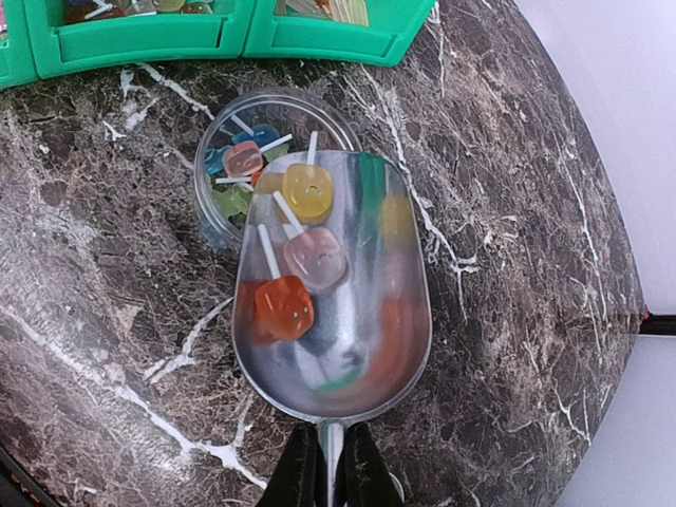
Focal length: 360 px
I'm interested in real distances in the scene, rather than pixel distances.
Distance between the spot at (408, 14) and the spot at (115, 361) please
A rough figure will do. Around 29 cm
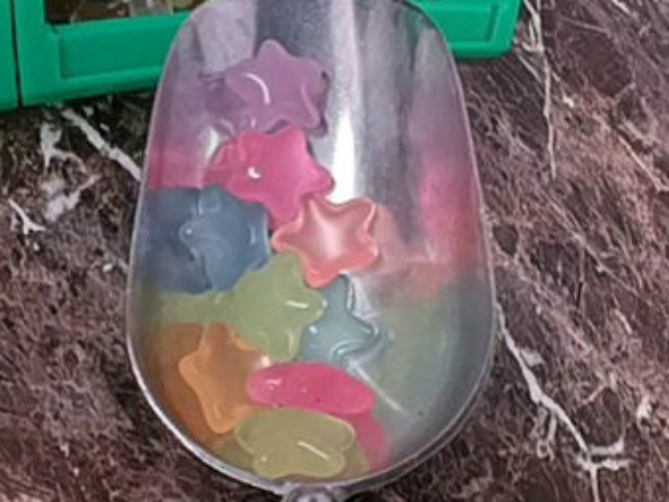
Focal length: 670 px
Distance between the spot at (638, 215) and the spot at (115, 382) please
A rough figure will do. Around 30 cm
